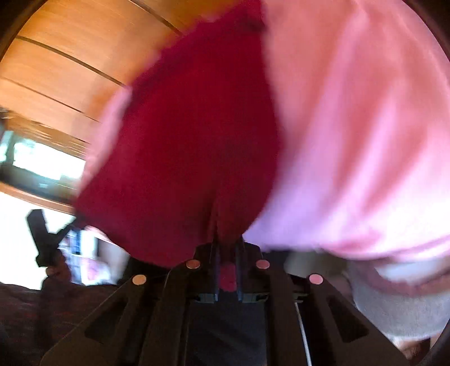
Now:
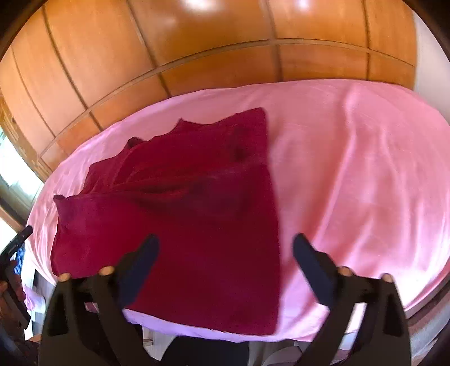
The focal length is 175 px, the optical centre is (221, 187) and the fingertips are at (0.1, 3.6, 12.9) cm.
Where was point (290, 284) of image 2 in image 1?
[311, 144]
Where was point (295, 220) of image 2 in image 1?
[304, 72]
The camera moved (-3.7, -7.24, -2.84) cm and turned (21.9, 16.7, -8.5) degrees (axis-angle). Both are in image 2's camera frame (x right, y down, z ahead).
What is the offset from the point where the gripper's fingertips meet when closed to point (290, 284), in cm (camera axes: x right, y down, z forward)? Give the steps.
Match in image 1: (311, 144)
Lens distortion: too large to triangulate
Depth: about 14.3 cm
Right of the camera: about 6.8 cm
Down from the camera: about 9.5 cm
Offset = (right, down, depth) - fingertips = (6.8, 9.5, 14.3) - (0.1, 3.6, 12.9) = (6.7, 5.9, 1.4) cm
If I closed now, would that point be between the fingertips? no
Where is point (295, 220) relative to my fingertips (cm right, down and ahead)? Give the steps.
Match in image 1: (304, 72)
Lens distortion: too large to triangulate
Depth: about 18.5 cm
Right of the camera: about 8.4 cm
Down from the camera: about 3.8 cm
Offset = (right, down, depth) - fingertips = (8.4, 3.8, 18.5) - (0.1, 3.6, 12.9) = (8.3, 0.2, 5.6) cm
If I closed now, would that point be between the fingertips? no
